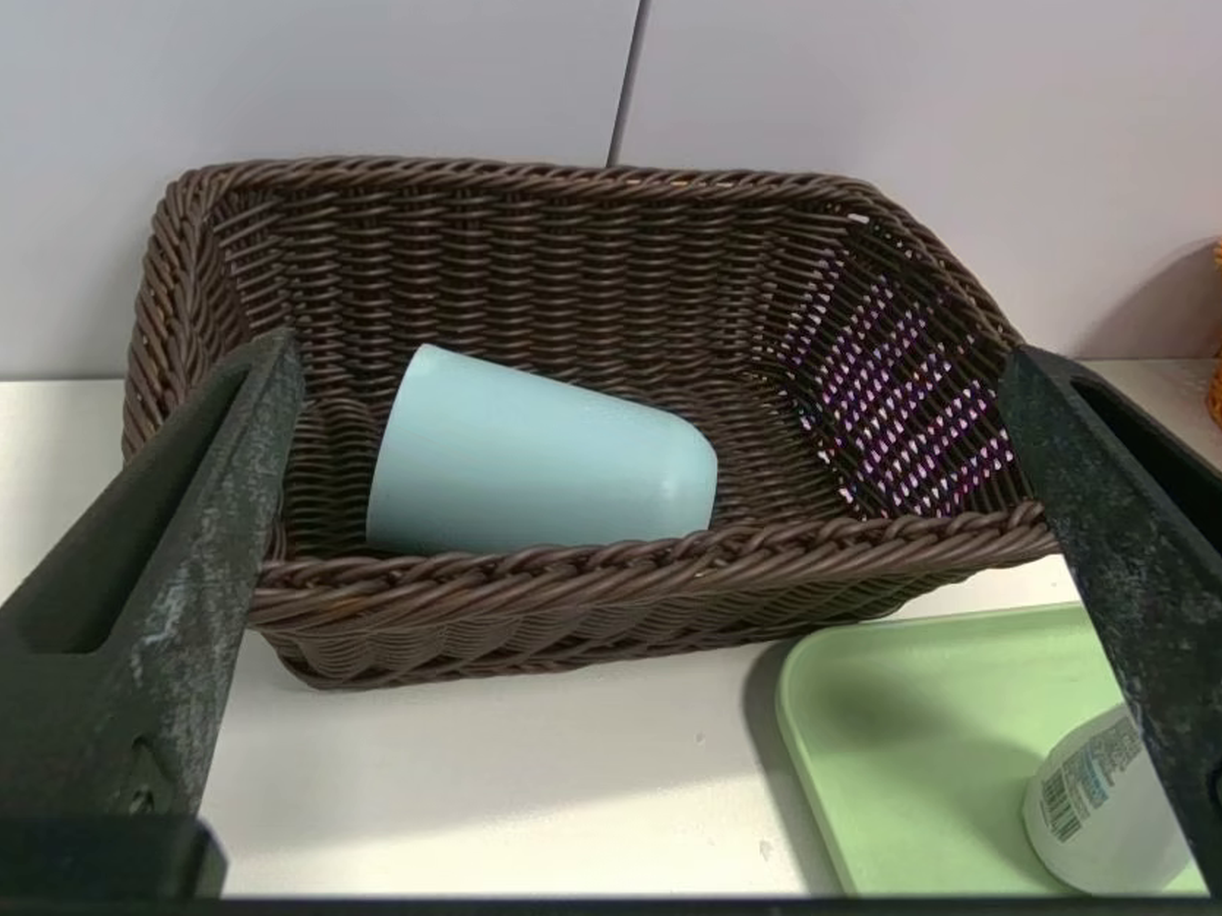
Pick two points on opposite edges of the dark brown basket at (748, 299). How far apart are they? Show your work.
Real size ≈ 18.6 cm
Opposite edges: (559, 167), (604, 658)
Size in the image = √((604 − 559)² + (658 − 167)²) = 493 px
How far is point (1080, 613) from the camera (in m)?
0.37
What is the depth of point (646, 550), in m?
0.24
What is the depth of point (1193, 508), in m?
0.09
